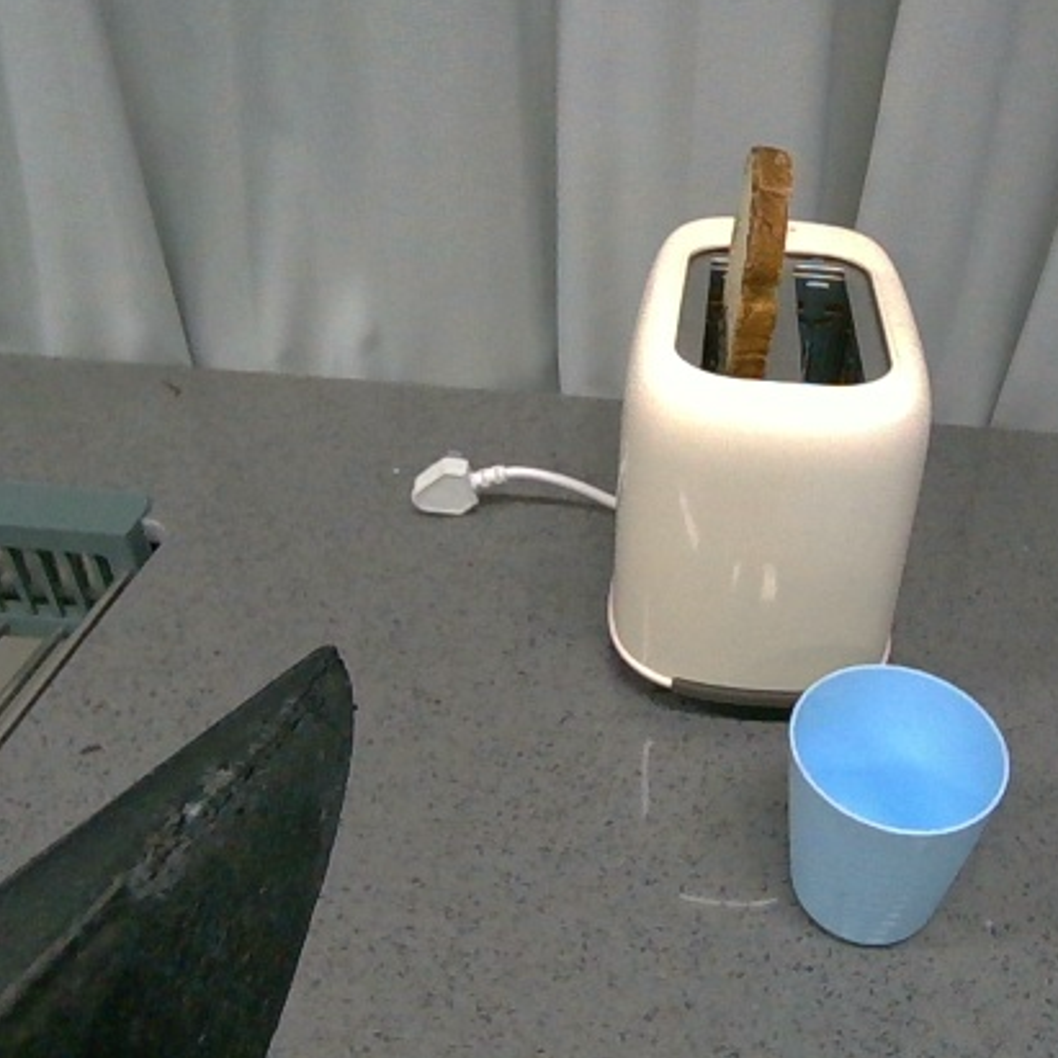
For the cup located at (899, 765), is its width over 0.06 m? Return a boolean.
True

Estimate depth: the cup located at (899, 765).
~40.7 cm.

